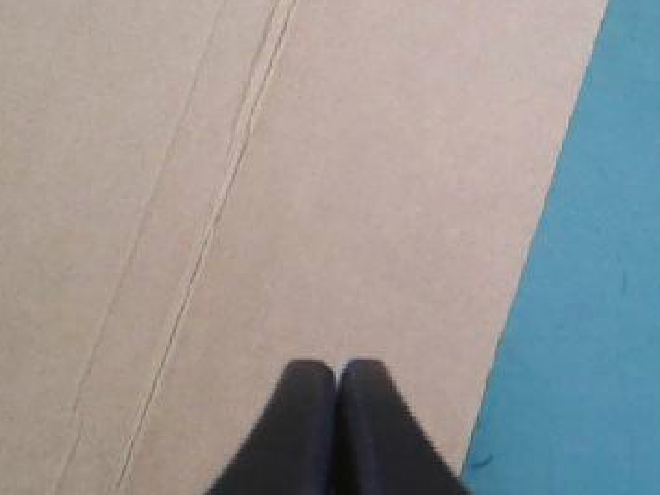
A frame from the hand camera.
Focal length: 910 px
Now find how far point x=418, y=250 is from the box at x=108, y=156. Report lengths in centimetres. Answer in JSON. Answer: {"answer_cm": 10.3}
Now find how far point x=169, y=370 is from point x=134, y=357. Report lengths in centimetres. Answer in JSON. Answer: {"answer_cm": 1.2}
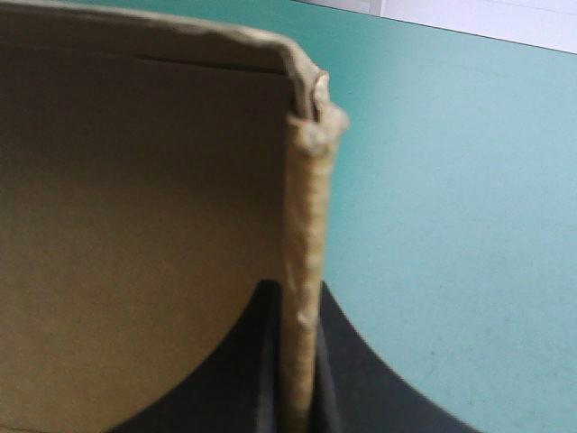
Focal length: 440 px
Now find how far point x=433, y=321 is from point x=367, y=32. Report lengths in centimetres. Answer in JSON. Answer: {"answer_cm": 28.1}
Now find how far point x=519, y=111 is from point x=505, y=38. Report lengths in centimetres. Answer in JSON. Answer: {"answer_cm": 9.9}
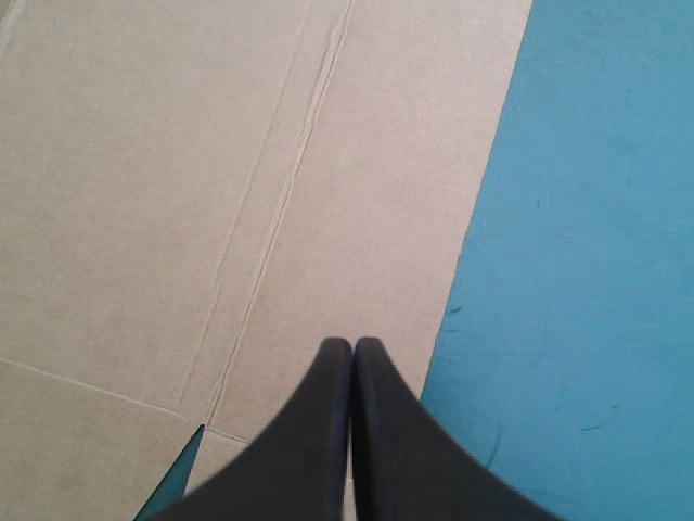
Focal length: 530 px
Now find how far the board at x=163, y=162 is from point x=241, y=409. Report lengths in centimetres. Answer in JSON. Answer: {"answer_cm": 13.7}
Now find how far point x=667, y=183 is from point x=400, y=166. Report lengths in centimetres. Answer in JSON. Answer: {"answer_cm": 13.9}
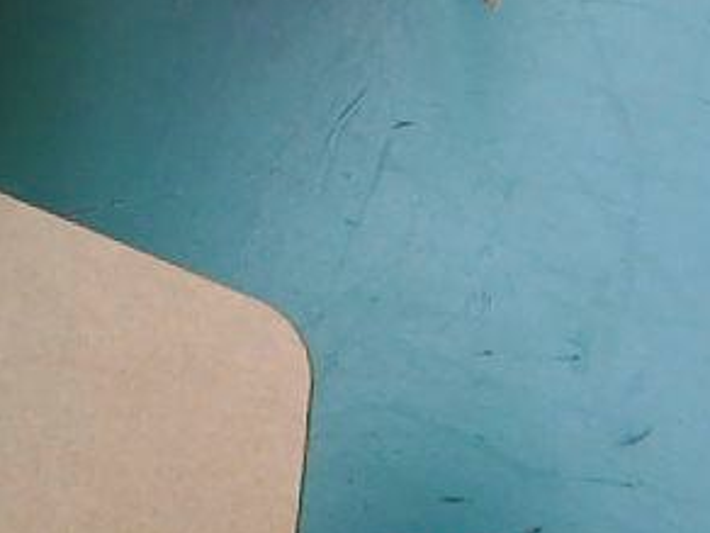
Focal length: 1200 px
Now find how far point x=149, y=453 is from point x=280, y=191. Report lengths in centimetres. Answer in JSON. Answer: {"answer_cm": 6.7}
Now find how far point x=329, y=125 is from point x=504, y=83. Report lengths in centimetres. Answer in JSON. Answer: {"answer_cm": 4.3}
